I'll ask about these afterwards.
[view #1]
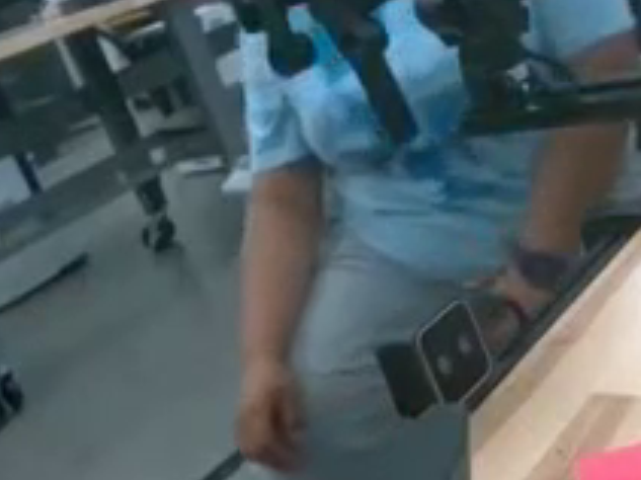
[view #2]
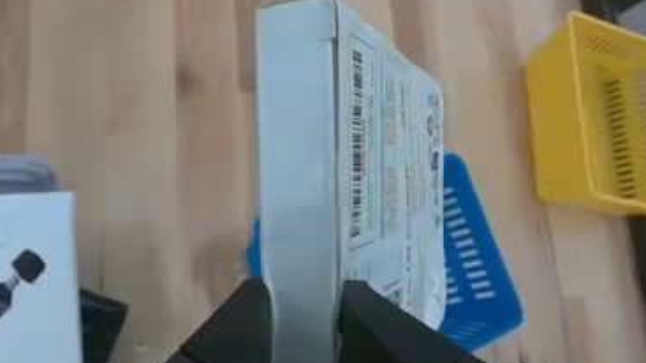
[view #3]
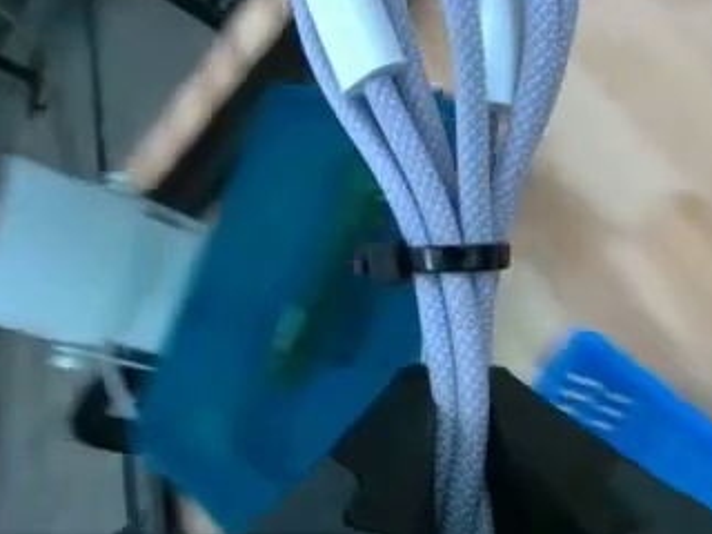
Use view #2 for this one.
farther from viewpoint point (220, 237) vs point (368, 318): Point (220, 237).
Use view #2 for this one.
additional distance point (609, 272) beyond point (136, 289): 0.19m.
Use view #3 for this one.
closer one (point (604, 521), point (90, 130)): Point (604, 521).
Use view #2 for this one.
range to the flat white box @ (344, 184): 0.10m.
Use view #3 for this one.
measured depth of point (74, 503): 2.47m.
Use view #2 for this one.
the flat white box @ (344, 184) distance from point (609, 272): 0.47m.
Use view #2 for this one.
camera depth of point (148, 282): 0.32m.
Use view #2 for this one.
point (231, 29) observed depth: 0.39m.
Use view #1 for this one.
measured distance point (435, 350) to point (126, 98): 3.23m.
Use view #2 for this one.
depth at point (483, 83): 0.49m.
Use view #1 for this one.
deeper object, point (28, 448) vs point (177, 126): Point (177, 126).
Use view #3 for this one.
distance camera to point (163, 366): 0.48m.
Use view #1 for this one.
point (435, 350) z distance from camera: 0.45m.
